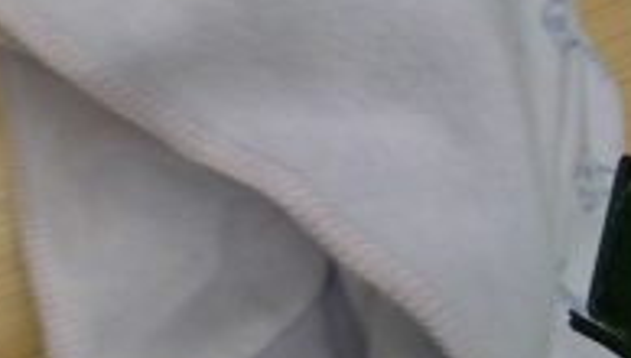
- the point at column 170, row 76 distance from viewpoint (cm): 15.2
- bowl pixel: Not in view
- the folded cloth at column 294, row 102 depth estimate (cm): 15.9
